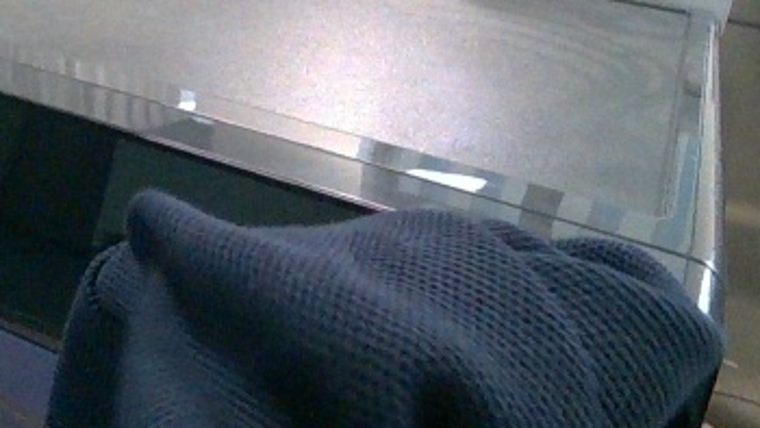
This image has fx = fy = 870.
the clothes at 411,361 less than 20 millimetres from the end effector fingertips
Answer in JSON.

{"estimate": false}

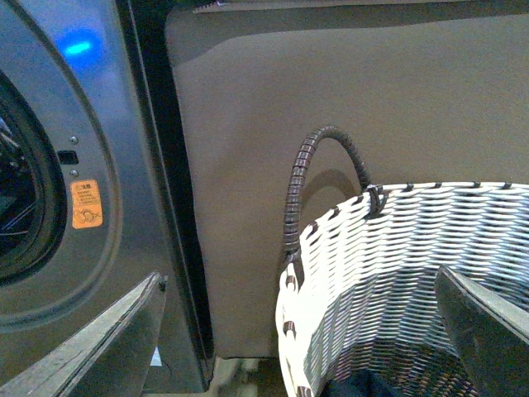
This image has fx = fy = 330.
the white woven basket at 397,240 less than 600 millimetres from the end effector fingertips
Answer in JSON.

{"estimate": true}

